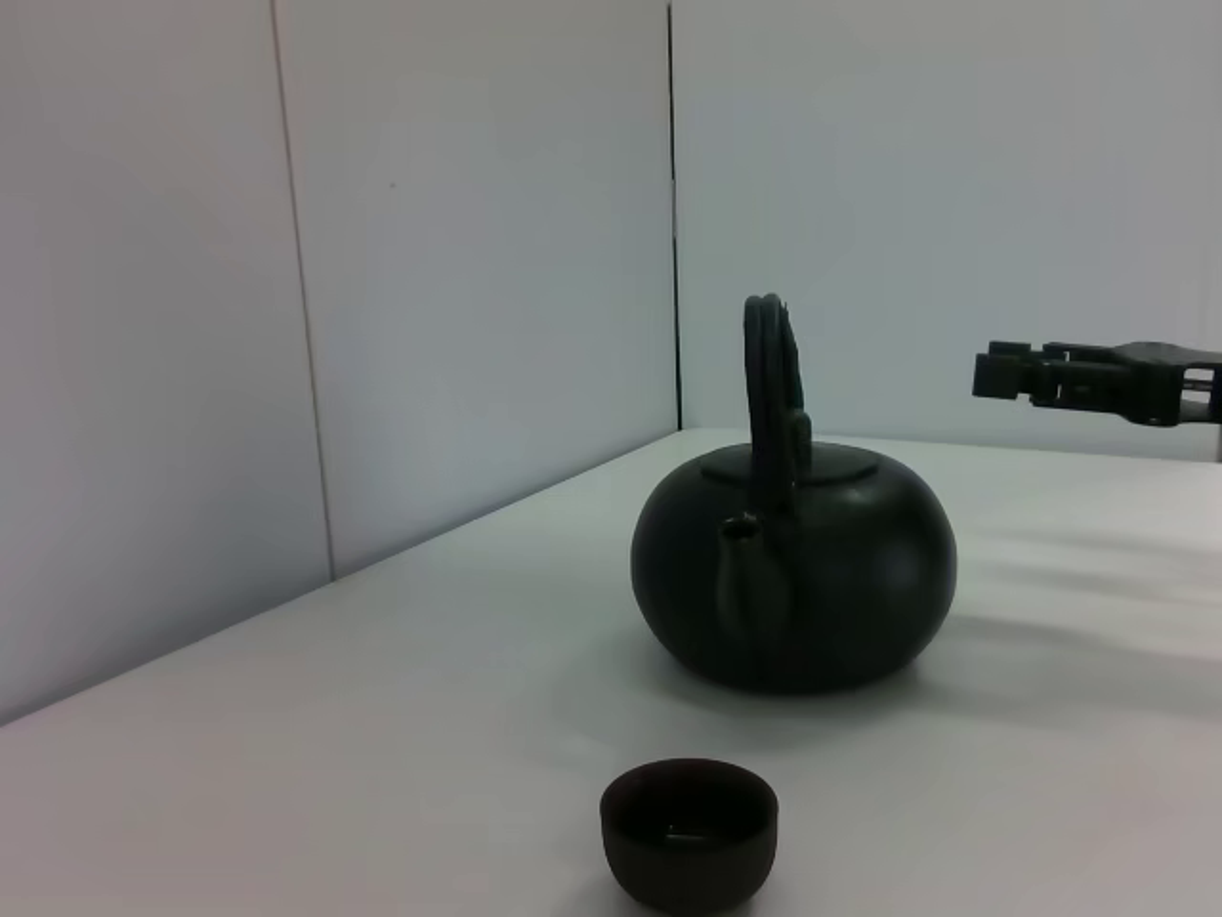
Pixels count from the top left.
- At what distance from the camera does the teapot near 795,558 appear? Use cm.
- That's 43.3 cm.
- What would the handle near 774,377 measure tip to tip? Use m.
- Maybe 0.085 m.
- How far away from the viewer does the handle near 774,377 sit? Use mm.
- It's roughly 443 mm from the lens.
